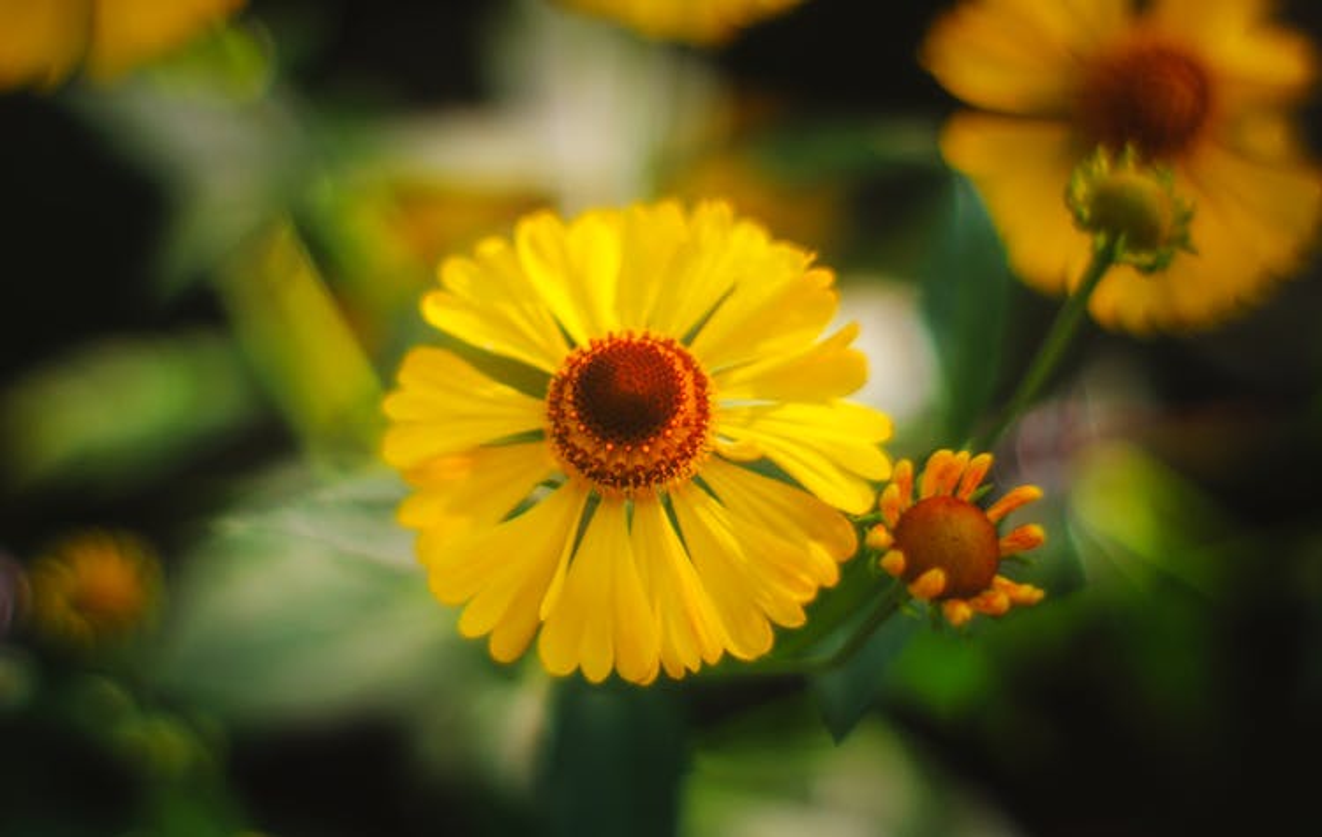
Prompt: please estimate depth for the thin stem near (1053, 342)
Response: approx. 0.172 m

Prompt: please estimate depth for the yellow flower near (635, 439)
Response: approx. 0.177 m

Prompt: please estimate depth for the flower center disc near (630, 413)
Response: approx. 0.175 m

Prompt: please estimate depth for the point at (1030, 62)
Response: approx. 0.216 m

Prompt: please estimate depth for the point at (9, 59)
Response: approx. 0.208 m

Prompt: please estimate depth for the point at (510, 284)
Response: approx. 0.177 m

